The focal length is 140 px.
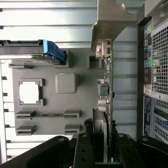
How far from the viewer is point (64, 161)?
0.099 metres

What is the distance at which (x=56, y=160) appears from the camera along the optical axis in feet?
0.313

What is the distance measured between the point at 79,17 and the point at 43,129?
28.3 centimetres

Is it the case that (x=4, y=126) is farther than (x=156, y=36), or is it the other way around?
(x=4, y=126)

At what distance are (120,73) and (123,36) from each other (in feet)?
0.289

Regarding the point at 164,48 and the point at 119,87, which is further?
the point at 119,87

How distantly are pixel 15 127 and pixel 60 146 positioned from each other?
0.979 feet

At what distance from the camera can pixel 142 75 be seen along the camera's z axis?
1.027ft

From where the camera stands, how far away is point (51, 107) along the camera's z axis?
338mm

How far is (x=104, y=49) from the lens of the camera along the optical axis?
0.393ft

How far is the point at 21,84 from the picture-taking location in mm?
322

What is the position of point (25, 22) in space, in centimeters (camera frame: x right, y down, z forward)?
(-13.7, -14.5, 33.5)

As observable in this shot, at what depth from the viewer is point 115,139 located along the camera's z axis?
4.21 inches

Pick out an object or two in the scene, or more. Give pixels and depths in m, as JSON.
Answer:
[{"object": "gpu", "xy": [104, 89], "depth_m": 0.130}]

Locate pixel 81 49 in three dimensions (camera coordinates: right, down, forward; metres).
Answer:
(-0.005, -0.080, 0.326)

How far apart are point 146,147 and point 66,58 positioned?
23.6 cm

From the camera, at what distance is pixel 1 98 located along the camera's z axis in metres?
0.349

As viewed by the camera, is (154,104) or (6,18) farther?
(6,18)
